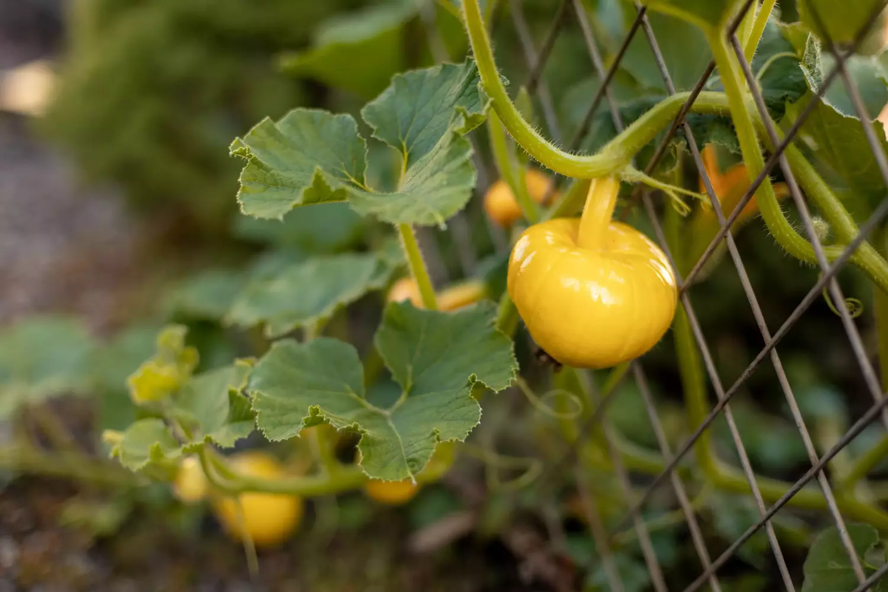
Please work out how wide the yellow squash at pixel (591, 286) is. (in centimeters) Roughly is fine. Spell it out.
Seven centimetres

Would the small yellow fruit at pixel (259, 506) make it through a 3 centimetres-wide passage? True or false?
False

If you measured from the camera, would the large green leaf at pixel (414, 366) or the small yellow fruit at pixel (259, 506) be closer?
The large green leaf

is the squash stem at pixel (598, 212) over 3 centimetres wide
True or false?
False

